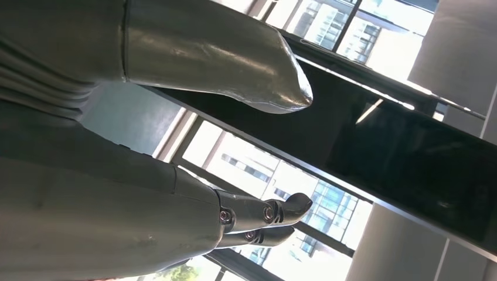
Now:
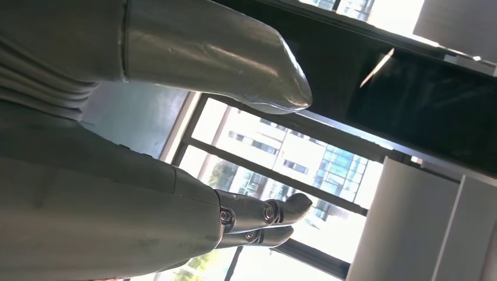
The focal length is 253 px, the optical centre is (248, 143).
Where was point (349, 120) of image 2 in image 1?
[328, 168]
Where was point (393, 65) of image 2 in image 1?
[379, 115]
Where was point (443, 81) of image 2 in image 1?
[428, 137]
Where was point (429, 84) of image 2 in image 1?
[415, 138]
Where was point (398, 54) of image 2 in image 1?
[384, 105]
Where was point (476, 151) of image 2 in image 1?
[460, 215]
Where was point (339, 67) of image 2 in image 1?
[323, 111]
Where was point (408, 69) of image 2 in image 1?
[394, 121]
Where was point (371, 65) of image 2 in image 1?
[357, 114]
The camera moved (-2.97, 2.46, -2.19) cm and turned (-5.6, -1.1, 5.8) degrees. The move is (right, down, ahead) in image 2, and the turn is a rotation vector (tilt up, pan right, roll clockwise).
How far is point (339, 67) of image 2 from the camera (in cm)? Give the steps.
Match in image 1: (323, 111)
Lens distortion: small
Without the rotation = (323, 111) rotated by (5.6, 1.1, -5.8) degrees = (325, 77)
Shift in x = 325 - 339 = -14 px
Pixels from centre = 325 - 248 = 77 px
Depth = (focal length * move right - pixels from centre * move ahead) / shift = (253 * (-2.97) - 77 * (-2.19)) / (-14) = (-751.41 - (-168.63)) / (-14) = -582.78 / (-14) = 41.6 cm
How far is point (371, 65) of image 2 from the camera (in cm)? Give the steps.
Match in image 1: (357, 114)
Lens distortion: small
Without the rotation = (357, 114) rotated by (5.6, 1.1, -5.8) degrees = (360, 77)
Shift in y = 77 - 65 = 12 px
Pixels from centre = 77 - 143 = -66 px
Depth = (focal length * move down - pixels from centre * move ahead) / shift = (253 * 2.46 - (-66) * (-2.19)) / 12 = (622.38 - 144.54) / 12 = 477.84 / 12 = 39.8 cm
